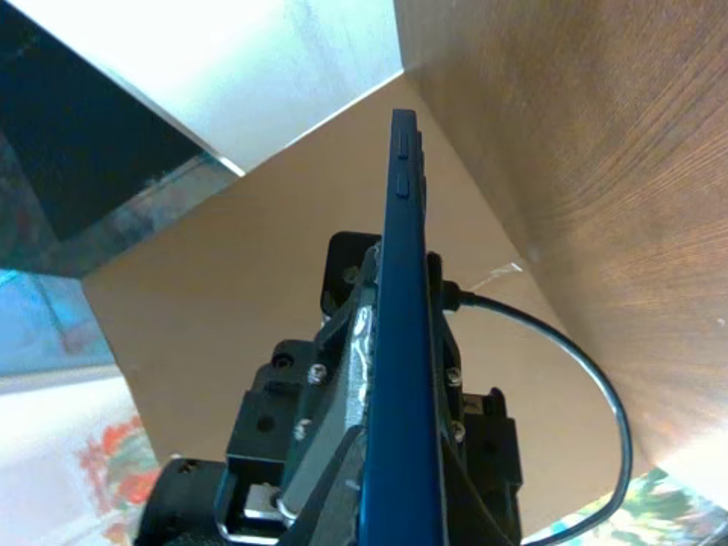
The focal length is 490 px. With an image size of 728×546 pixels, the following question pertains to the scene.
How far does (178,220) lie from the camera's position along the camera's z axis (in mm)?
974

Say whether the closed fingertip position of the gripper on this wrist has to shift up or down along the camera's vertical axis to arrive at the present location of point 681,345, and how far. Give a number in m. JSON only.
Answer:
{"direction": "down", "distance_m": 0.032}

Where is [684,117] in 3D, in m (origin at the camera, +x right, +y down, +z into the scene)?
(0.186, -0.090, 0.270)

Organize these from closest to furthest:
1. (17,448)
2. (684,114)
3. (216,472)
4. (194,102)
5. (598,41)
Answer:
(216,472)
(684,114)
(598,41)
(194,102)
(17,448)

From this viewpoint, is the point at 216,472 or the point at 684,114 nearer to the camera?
the point at 216,472

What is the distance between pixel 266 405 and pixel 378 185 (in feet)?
2.41

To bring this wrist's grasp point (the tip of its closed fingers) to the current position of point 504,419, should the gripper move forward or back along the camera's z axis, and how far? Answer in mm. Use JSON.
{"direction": "forward", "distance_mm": 96}

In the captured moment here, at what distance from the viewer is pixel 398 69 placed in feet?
2.88

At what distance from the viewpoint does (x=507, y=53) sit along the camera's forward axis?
0.45m

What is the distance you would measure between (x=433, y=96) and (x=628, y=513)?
2.27 meters

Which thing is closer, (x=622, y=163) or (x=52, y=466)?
(x=622, y=163)

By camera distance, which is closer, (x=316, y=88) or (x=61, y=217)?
(x=316, y=88)

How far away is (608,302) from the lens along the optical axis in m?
0.55

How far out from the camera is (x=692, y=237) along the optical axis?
327 mm

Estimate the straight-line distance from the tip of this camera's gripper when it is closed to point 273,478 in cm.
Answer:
10.2

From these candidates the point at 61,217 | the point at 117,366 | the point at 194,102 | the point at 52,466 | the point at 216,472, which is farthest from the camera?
the point at 52,466

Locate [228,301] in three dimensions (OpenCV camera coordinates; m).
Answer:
(-0.248, 0.052, 0.928)

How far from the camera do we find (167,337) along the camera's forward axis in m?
0.95

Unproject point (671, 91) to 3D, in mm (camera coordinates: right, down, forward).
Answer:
(178, -105, 270)

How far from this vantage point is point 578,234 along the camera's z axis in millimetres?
528

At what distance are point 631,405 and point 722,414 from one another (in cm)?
28.1

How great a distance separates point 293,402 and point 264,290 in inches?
29.18

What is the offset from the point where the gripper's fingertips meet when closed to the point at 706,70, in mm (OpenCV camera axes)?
(169, -139, 144)

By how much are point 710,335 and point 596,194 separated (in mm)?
151

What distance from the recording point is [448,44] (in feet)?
1.95

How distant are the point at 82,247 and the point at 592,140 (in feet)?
4.06

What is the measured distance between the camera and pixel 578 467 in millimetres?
784
